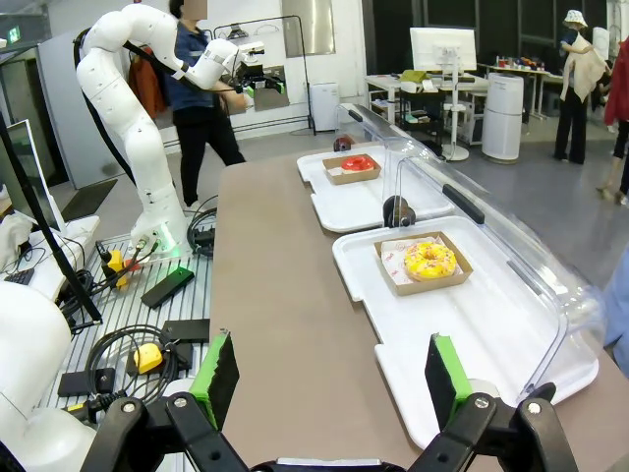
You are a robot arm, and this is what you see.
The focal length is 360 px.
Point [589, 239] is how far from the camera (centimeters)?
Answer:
208.0 cm
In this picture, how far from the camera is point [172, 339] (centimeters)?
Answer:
71.4 cm
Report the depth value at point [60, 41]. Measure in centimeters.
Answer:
279.1 cm
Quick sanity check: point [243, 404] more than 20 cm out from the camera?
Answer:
yes
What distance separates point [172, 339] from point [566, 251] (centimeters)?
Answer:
240.5 cm
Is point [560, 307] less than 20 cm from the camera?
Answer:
no
